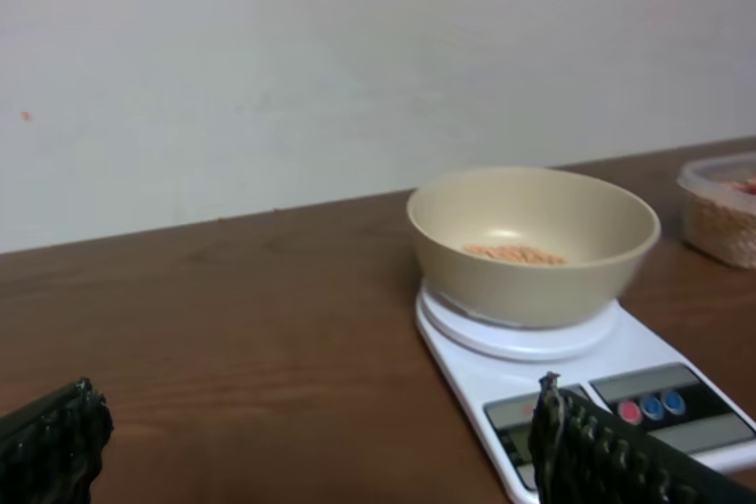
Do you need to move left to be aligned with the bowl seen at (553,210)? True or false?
false
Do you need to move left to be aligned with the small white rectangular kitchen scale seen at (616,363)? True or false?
false
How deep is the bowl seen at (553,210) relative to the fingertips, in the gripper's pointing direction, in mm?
289 mm
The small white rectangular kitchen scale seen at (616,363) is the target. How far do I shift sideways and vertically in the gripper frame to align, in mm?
right by 193 mm, down by 124 mm
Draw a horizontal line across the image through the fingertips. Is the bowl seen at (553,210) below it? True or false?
false
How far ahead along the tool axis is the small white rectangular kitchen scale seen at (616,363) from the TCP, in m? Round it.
0.16 m
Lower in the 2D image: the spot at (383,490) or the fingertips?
the spot at (383,490)
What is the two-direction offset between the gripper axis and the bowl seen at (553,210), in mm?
right by 194 mm, down by 64 mm
